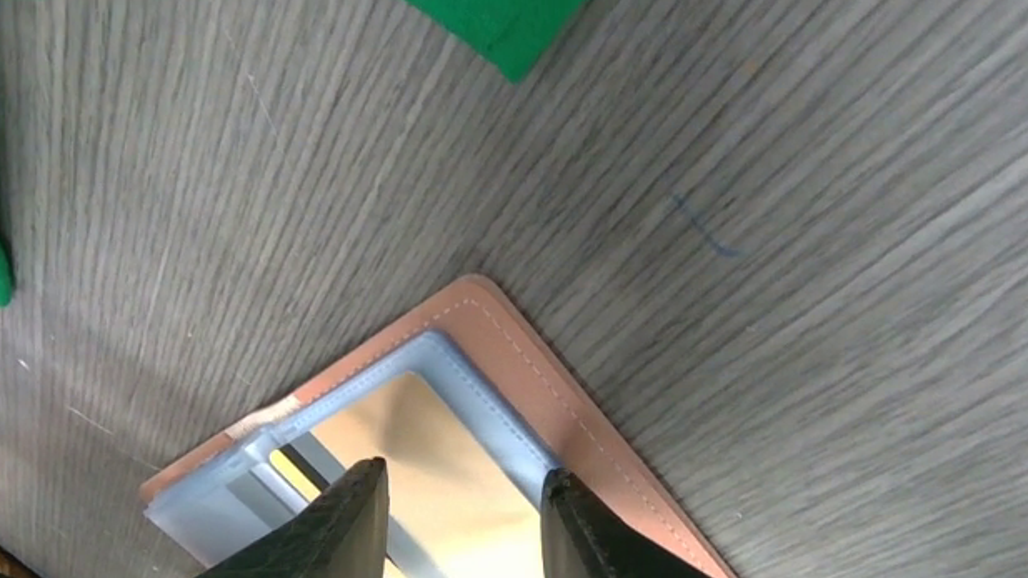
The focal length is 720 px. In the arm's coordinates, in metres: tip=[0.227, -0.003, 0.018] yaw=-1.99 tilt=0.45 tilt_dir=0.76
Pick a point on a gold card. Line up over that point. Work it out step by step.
Gold card: pixel (445, 440)
Where the gripper would land: (468, 468)
Offset right in the image ~ -0.006 m
Offset up in the image ~ 0.006 m
Image right, in the arm's axes = (cos(yaw), sin(yaw)) = (cos(-1.99), sin(-1.99)) = (-0.407, -0.913)
Image up, in the arm's axes = (-sin(yaw), cos(yaw)) = (0.913, -0.407)
Move = offset right * image right + offset up * image up = -0.006 * (-0.407, -0.913) + 0.006 * (0.913, -0.407) = (0.008, 0.003) m
New position = tip + move = (0.227, -0.003) + (0.008, 0.003) = (0.235, 0.000) m
Distance to move = sqrt(0.008**2 + 0.003**2) = 0.009 m
Lined up to begin with (within 0.02 m)? 0.009 < 0.02, so yes
